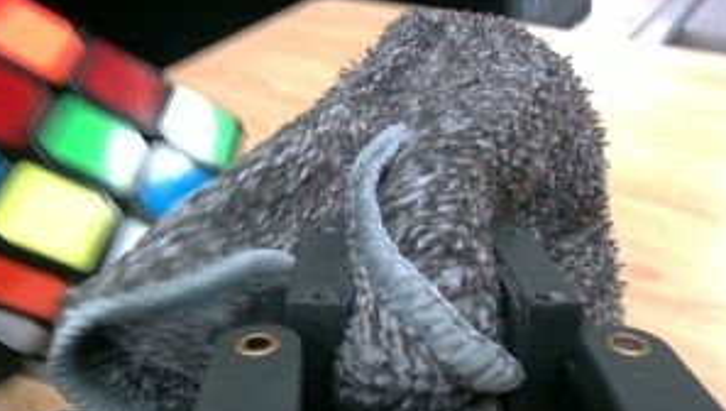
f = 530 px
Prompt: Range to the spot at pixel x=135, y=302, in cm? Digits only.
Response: 9.0

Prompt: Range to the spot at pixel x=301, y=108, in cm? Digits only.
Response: 43.3

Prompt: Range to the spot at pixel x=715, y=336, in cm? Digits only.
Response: 21.9

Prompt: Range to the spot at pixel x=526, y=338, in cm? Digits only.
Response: 7.2

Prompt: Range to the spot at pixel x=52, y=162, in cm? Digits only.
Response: 12.9

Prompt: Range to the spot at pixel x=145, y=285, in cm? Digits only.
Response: 9.1

